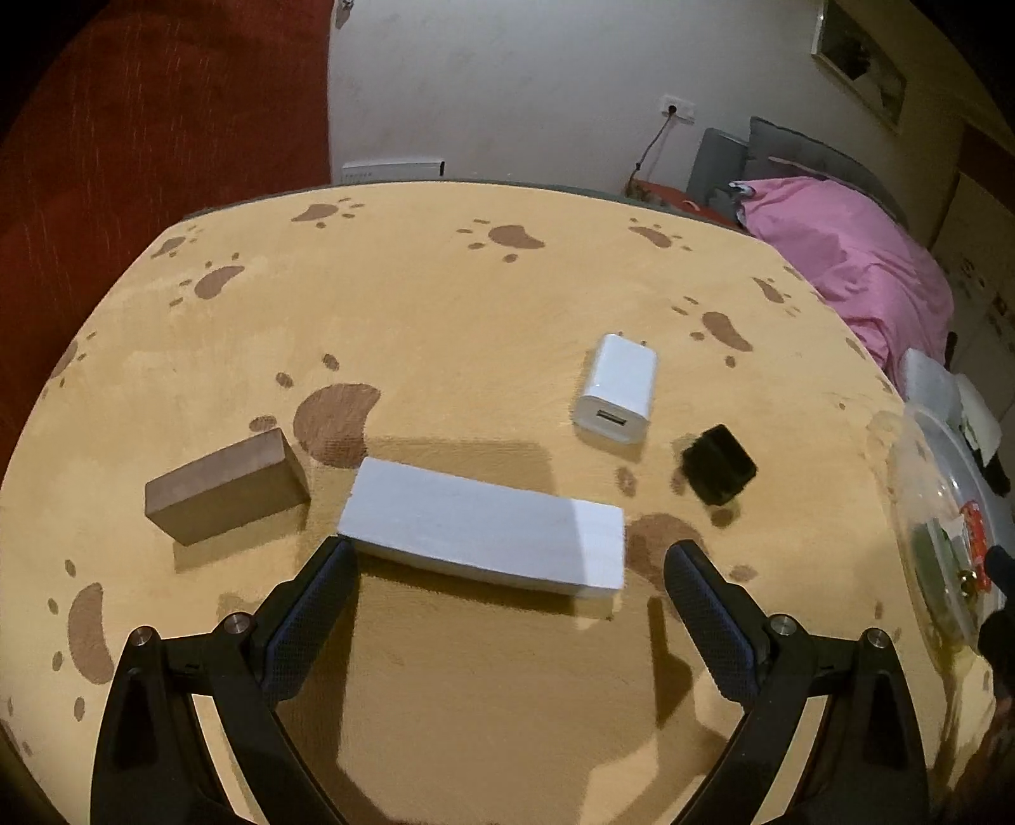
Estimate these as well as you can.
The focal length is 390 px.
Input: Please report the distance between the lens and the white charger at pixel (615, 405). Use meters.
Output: Close to 0.149 meters.
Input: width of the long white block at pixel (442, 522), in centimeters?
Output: Around 3.0 centimeters, I'd say.
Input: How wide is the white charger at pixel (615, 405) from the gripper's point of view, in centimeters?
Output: Something like 2.8 centimeters.
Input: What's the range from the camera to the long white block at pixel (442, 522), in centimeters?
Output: It's roughly 11.4 centimeters from the lens.
